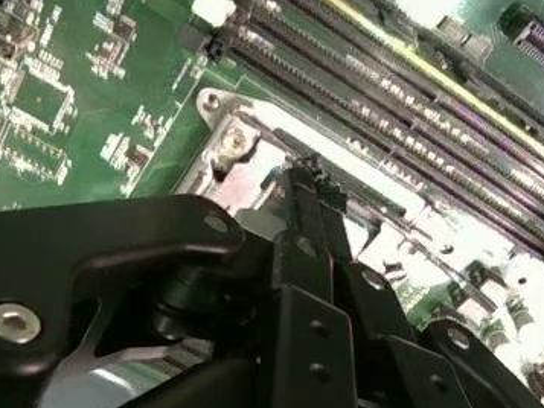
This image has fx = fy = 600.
depth reading for the spot at (x=112, y=247):
9.1 centimetres.
est. distance the spot at (x=410, y=156) to the spot at (x=523, y=72):
3.9 centimetres.
distance camera to the spot at (x=17, y=224):
8.6 centimetres.
point-to-point distance the spot at (x=17, y=122)–the spot at (x=112, y=247):
12.1 centimetres.
